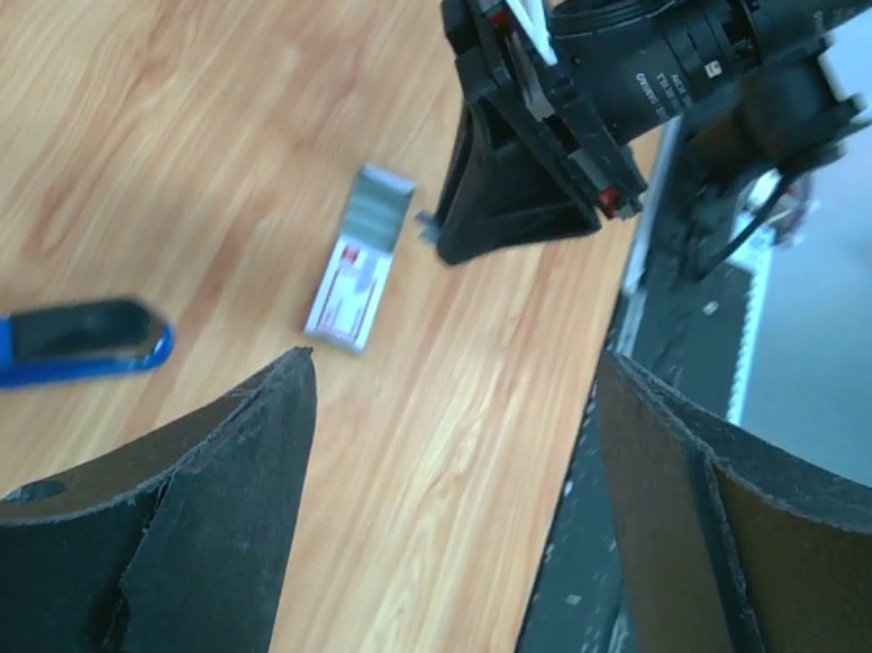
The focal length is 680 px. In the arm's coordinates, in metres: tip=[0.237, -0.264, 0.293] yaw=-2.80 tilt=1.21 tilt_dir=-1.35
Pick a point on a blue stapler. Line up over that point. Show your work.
Blue stapler: pixel (96, 339)
Going straight down, the gripper lands at: (305, 442)
Error right in the image ≈ -0.112 m
Error up in the image ≈ 0.041 m
Image right, in the arm's axes = (cos(yaw), sin(yaw)) = (cos(-2.80), sin(-2.80)) = (-0.942, -0.335)
Image up, in the arm's axes = (-sin(yaw), cos(yaw)) = (0.335, -0.942)
Move = error right * image right + error up * image up = -0.112 * (-0.942, -0.335) + 0.041 * (0.335, -0.942) = (0.119, -0.001) m
Target = tip + move = (0.237, -0.264) + (0.119, -0.001) = (0.356, -0.265) m
Distance to move = sqrt(0.119^2 + (-0.001)^2) = 0.119 m
Lined up to begin with (within 0.02 m)? 0.119 >= 0.02, so no
